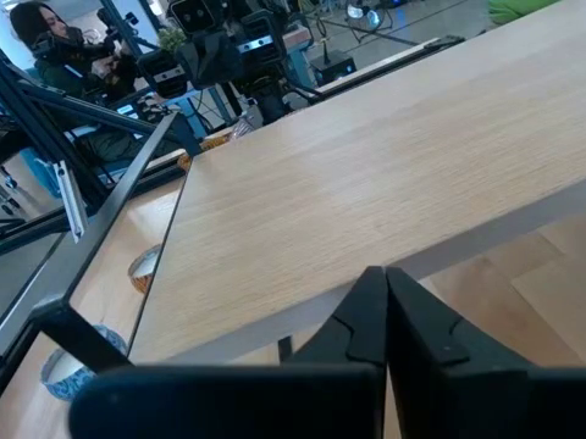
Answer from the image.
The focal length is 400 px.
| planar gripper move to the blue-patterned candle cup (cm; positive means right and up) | (-24.4, -17.9) |
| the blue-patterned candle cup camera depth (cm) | 32.2 |
